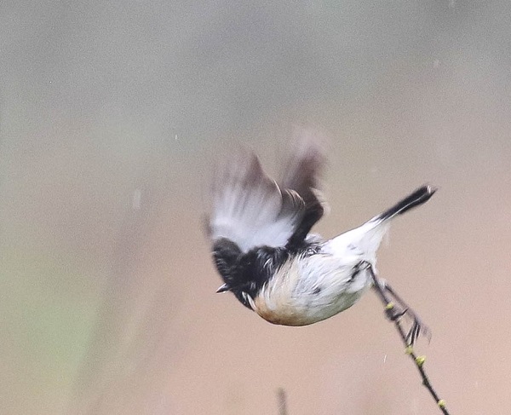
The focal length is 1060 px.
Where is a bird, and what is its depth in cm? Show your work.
Pixel: (288, 241)
Edges: (211, 185), (424, 326)
Apparent size = √((424 − 211)² + (326 − 185)²) = 255 px
Actual size ≈ 12.6 cm
Depth = focal length × actual size ÷ apparent size = 1060 × 12.6 ÷ 255 = 52.4 cm
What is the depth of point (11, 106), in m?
0.749
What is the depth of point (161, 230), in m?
0.700
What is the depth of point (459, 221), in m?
0.688
